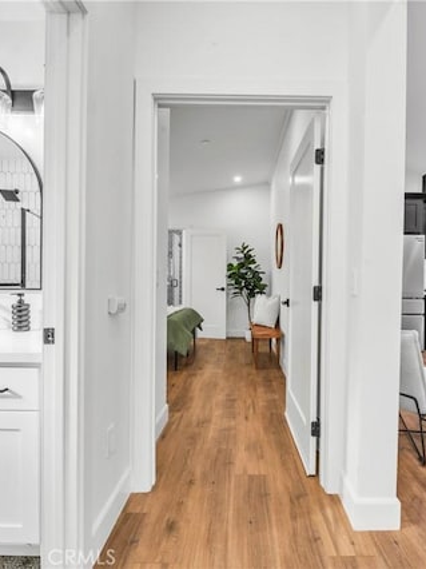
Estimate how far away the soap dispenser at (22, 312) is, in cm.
186.3
